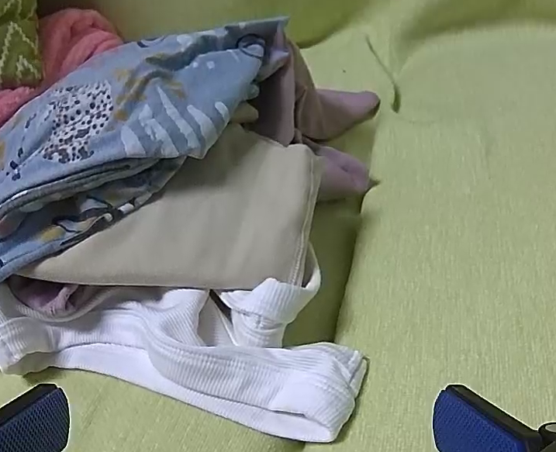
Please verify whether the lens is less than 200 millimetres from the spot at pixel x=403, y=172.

No.

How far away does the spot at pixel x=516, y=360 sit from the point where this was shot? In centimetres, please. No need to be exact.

24 centimetres.

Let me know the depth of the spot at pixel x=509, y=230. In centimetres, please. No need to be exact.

31 centimetres.

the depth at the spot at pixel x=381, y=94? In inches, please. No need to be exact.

19 inches.

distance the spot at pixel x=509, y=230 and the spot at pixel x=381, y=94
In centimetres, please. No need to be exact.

20 centimetres.

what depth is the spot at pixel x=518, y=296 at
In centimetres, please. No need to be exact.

27 centimetres.

